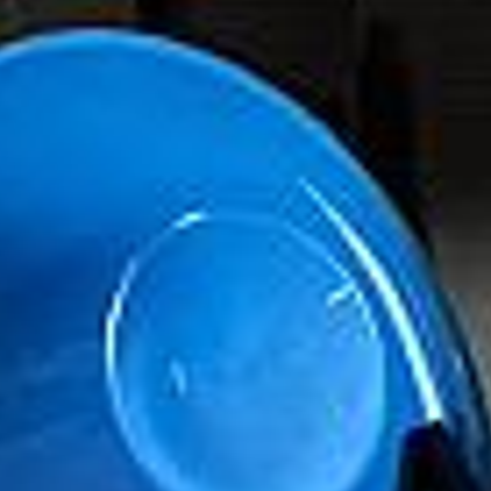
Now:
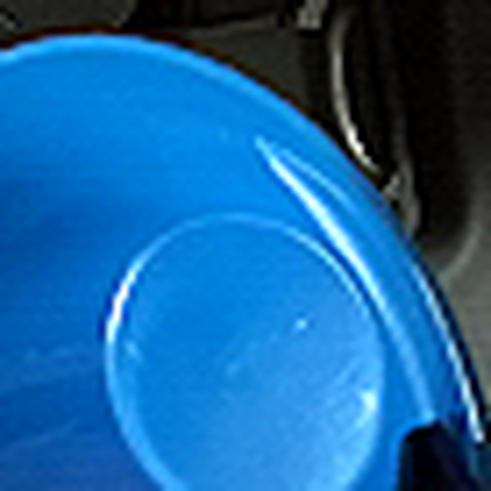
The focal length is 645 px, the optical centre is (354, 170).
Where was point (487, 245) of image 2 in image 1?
hidden
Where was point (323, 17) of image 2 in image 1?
hidden
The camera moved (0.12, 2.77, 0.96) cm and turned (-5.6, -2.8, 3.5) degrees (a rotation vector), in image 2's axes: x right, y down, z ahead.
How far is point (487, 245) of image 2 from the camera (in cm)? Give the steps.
Same point in image 1: hidden, so can't triangulate
Depth ≈ 40.4 cm
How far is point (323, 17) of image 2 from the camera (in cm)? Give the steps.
Same point in image 1: hidden, so can't triangulate
Depth ≈ 35.3 cm
